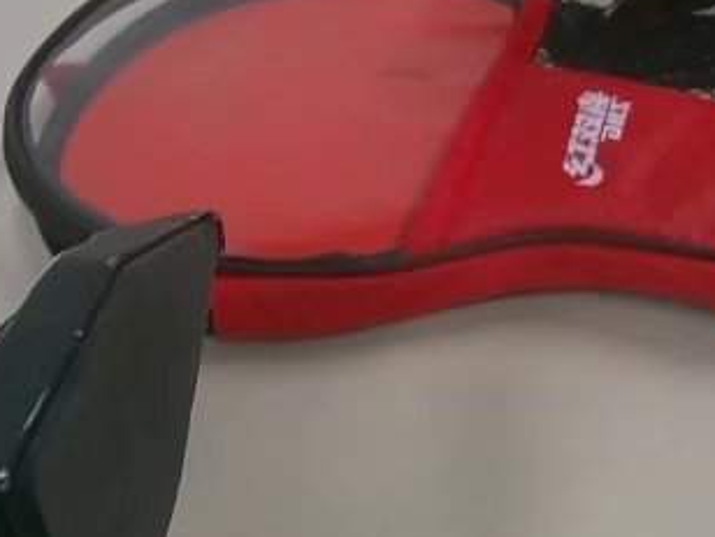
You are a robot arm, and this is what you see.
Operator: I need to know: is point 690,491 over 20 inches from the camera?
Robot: Nope
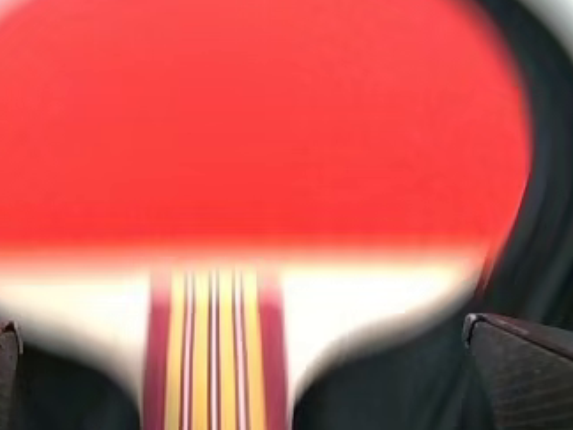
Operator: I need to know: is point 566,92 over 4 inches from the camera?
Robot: Yep
